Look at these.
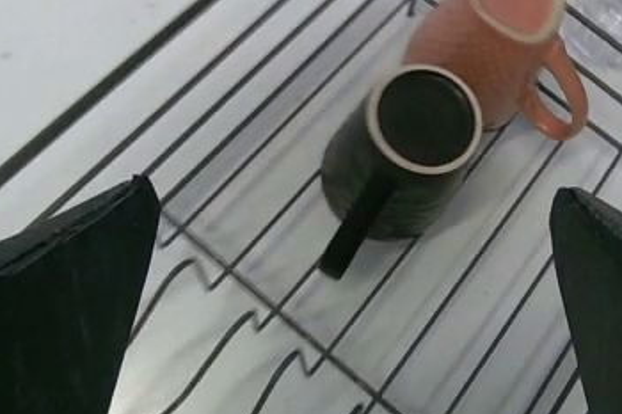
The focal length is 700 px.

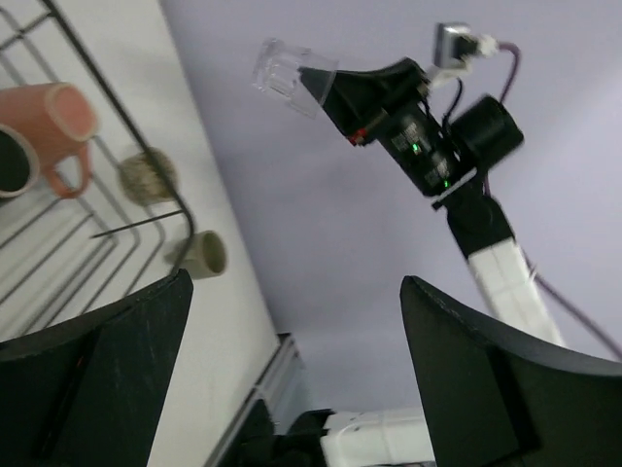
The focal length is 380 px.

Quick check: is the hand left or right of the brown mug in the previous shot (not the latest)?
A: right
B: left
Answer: B: left
